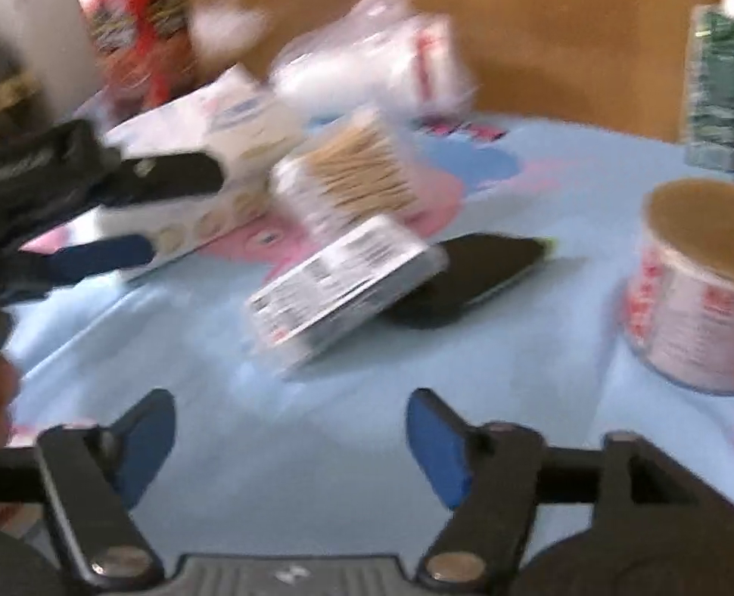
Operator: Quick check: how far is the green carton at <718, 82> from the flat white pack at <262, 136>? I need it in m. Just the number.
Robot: 0.336
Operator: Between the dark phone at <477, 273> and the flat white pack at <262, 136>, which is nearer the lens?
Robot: dark phone
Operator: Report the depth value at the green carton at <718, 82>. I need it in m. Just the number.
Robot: 0.338
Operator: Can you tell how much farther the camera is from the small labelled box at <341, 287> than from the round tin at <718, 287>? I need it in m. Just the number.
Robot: 0.066
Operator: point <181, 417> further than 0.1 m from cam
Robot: yes
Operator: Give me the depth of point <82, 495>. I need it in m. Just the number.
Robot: 0.066
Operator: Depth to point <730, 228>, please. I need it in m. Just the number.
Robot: 0.203
